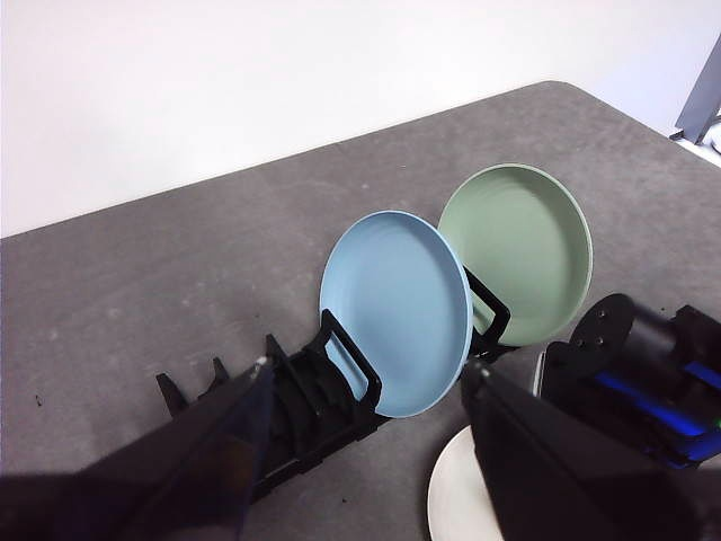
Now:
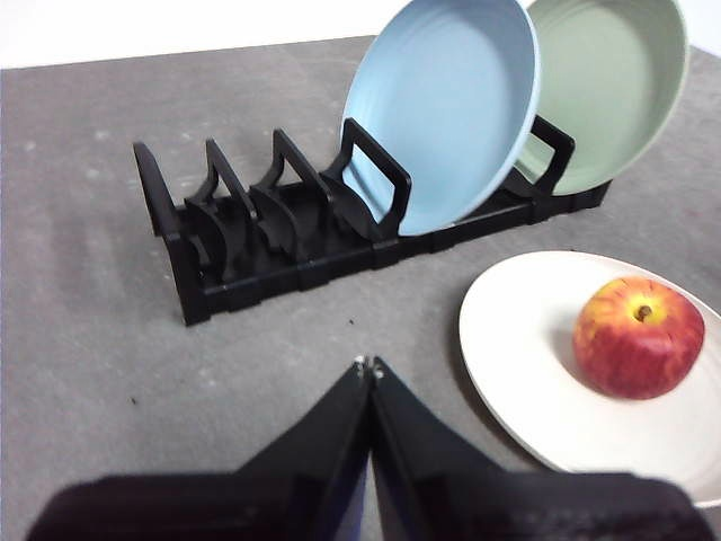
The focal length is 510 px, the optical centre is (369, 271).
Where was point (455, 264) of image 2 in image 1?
[422, 423]
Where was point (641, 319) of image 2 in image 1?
hidden
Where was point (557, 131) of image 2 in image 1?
[494, 299]
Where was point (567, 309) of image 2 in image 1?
hidden
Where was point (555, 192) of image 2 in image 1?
[501, 342]
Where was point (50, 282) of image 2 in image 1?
hidden
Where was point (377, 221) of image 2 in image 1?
[357, 398]
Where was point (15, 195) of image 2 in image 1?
[53, 398]
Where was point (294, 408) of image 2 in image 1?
out of view
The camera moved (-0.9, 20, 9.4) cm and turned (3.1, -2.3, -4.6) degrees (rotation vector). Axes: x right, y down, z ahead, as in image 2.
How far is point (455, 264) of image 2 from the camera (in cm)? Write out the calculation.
Same point in image 1: (422, 423)
Lens distortion: small
With the camera's turn undone = (422, 423) rotated by (-3.1, 2.3, 4.6) degrees = (430, 459)
Parallax in y = 459 - 264 = 195 px
Pixels from centre = 459 - 271 = 188 px
Depth = (focal length * move down - pixels from centre * move ahead) / parallax = (510 * 20 - 188 * 9.4) / 195 = (10200 - 1767.2) / 195 = 8432.8 / 195 = 43.2 cm
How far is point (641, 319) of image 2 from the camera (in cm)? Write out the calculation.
Same point in image 1: hidden, so can't triangulate
Depth by eye ~ 31.2 cm
